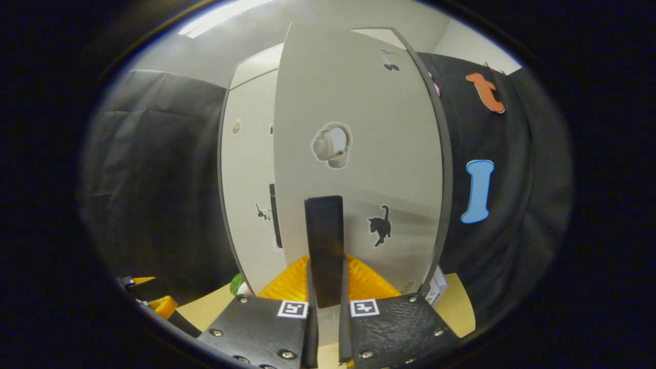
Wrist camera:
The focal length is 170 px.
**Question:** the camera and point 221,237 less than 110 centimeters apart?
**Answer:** yes

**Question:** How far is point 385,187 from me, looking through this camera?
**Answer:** approximately 13.6 centimeters

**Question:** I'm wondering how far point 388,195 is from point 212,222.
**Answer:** approximately 57.9 centimeters

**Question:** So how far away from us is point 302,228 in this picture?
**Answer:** approximately 13.5 centimeters

